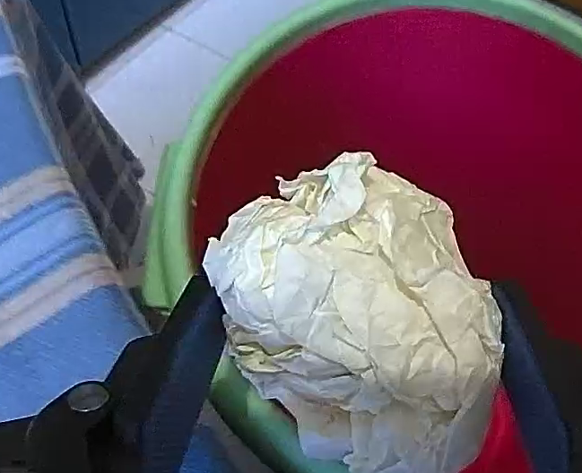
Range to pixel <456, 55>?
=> I'd say 10.6 in.
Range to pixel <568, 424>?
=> I'd say 2.8 in.
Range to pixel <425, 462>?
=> I'd say 3.8 in.
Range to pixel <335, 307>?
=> I'd say 3.6 in.
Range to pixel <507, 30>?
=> I'd say 9.9 in.
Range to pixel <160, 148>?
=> I'd say 33.9 in.
